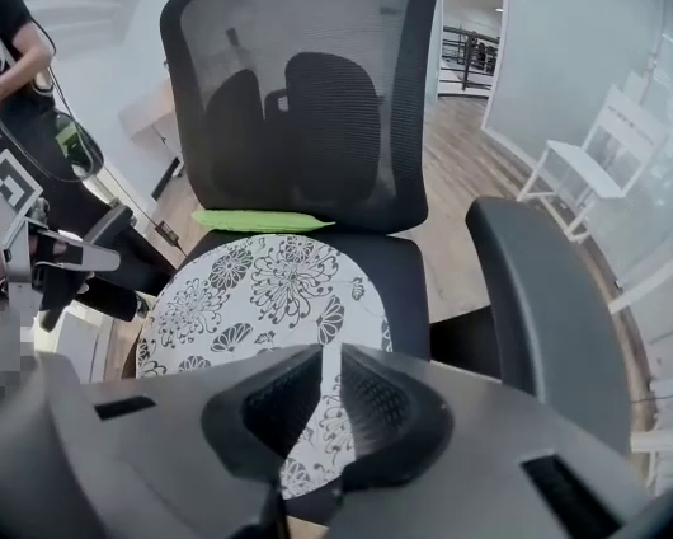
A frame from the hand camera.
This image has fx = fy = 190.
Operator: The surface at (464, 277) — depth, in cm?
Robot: Approximately 73.3 centimeters.
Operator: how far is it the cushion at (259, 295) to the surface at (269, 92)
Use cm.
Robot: I'd say 32.0 centimeters.
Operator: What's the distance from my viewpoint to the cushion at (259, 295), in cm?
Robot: Around 29.4 centimeters.
